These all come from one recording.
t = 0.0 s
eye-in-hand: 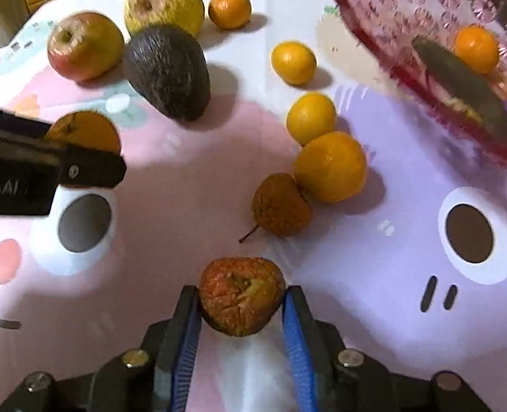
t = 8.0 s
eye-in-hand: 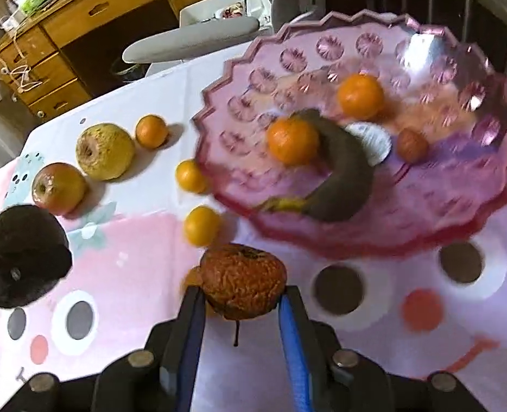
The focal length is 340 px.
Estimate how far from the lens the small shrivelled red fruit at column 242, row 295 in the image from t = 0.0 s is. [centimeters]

approximately 10cm

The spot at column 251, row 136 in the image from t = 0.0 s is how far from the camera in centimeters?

approximately 21cm

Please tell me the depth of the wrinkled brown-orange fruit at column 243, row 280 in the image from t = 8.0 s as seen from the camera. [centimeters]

approximately 11cm

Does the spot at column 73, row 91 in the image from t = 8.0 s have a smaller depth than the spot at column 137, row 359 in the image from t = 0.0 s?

nope

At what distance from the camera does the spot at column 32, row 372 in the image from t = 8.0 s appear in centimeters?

approximately 26cm

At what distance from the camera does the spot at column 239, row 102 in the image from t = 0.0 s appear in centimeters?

approximately 23cm

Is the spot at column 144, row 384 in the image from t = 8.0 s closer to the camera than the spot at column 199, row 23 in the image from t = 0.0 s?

yep

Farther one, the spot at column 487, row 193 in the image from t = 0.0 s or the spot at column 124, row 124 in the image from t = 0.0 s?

the spot at column 124, row 124 in the image from t = 0.0 s

